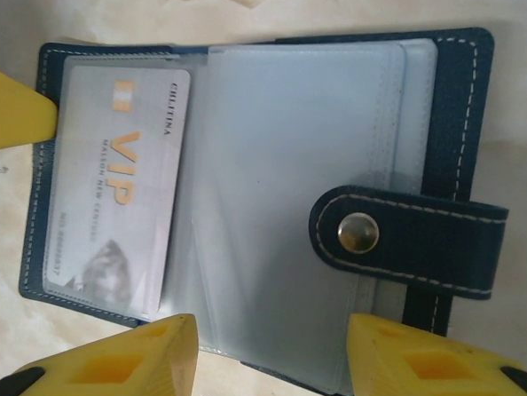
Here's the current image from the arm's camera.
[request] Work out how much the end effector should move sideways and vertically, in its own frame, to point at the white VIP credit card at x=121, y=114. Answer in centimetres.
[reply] Shift 5.6 cm to the left and 4.4 cm up.
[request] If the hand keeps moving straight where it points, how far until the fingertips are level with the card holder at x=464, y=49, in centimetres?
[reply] 3.1 cm.
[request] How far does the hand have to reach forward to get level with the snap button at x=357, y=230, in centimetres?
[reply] The snap button at x=357, y=230: 0.7 cm.
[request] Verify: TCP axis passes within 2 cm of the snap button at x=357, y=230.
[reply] nope
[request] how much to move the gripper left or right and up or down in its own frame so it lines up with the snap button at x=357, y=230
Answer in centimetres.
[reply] In the tool frame, pointing the fingers straight at the snap button at x=357, y=230 calls for a shift of 2.1 cm to the right and 2.7 cm up.
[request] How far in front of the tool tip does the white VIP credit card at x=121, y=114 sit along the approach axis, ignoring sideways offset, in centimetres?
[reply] Close to 6.2 cm.
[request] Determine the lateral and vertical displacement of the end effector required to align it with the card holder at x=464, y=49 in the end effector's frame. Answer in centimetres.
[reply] In gripper coordinates, pointing the fingers straight at the card holder at x=464, y=49 calls for a shift of 5.1 cm to the right and 6.8 cm up.
